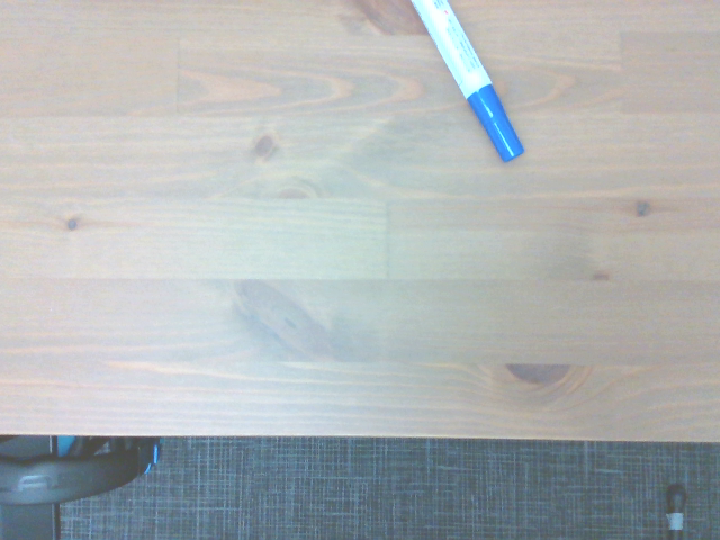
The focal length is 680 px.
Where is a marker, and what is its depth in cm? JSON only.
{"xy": [493, 115], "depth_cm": 36.3}
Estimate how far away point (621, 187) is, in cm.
37.4
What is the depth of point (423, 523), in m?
1.096
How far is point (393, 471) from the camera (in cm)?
110.3
